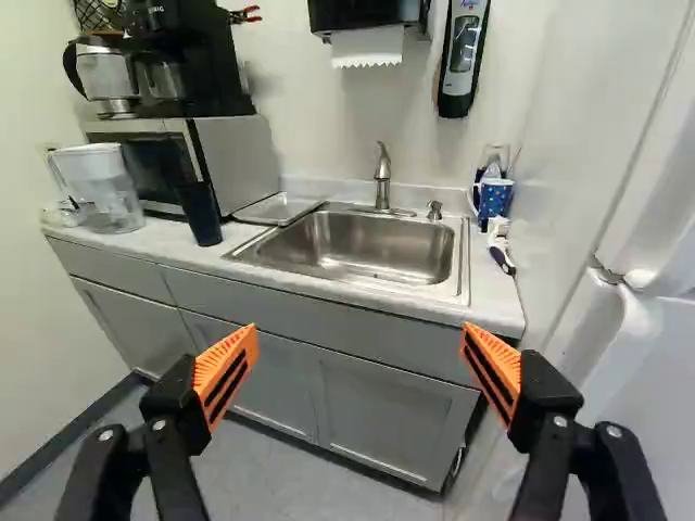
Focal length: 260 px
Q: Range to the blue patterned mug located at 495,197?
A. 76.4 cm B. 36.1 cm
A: A
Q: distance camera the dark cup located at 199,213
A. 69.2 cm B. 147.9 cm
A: A
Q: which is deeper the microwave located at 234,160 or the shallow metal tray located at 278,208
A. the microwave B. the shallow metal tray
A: B
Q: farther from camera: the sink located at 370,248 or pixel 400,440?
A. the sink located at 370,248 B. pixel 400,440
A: A
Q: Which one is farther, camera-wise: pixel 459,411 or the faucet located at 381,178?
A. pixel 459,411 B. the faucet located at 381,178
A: B
